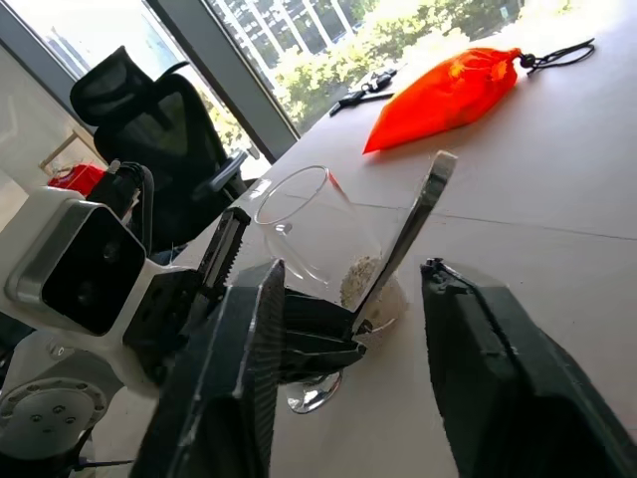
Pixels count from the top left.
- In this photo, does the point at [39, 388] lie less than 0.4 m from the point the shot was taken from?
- yes
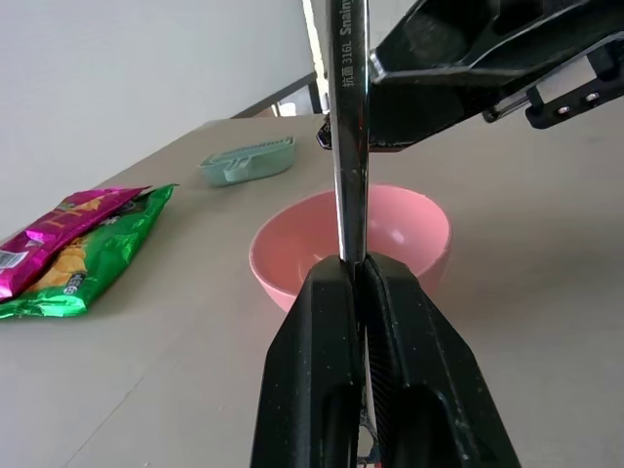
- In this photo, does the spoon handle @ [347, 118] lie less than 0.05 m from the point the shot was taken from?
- no
